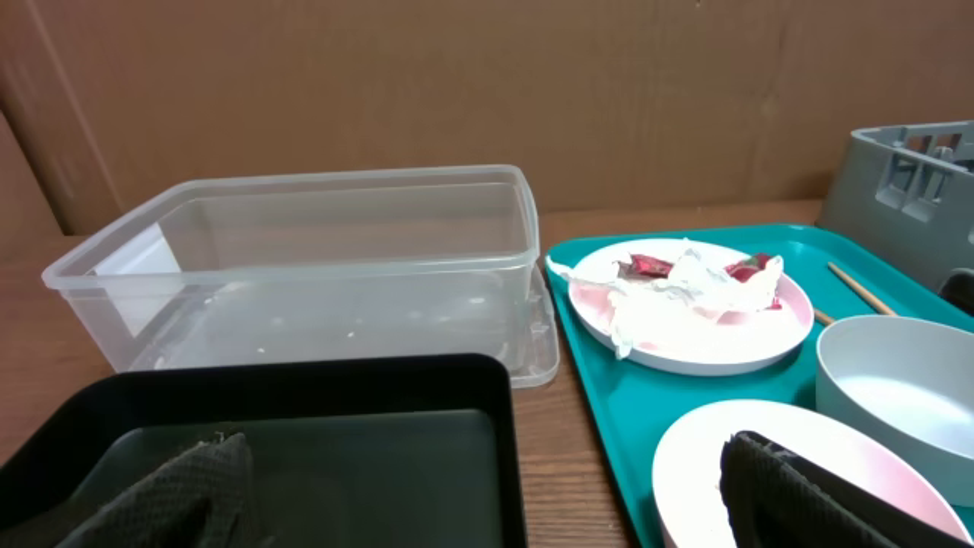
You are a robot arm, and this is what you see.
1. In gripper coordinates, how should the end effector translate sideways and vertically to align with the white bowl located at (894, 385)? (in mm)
To center the white bowl located at (894, 385) on the tool axis, the gripper moves 262mm right and 130mm down.
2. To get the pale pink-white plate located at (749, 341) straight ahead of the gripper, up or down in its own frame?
In the end effector's frame, pointing straight at the pale pink-white plate located at (749, 341) requires the gripper to move down.
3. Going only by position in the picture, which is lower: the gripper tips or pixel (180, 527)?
Pixel (180, 527) is lower in the picture.
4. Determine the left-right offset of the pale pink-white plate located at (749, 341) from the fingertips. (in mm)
Maybe 195mm right.
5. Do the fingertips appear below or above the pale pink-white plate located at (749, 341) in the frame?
The fingertips appear below the pale pink-white plate located at (749, 341) in the frame.
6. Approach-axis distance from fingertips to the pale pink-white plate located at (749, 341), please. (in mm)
Around 240mm forward.
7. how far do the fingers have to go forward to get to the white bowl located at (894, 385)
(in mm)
182mm from the fingertips.
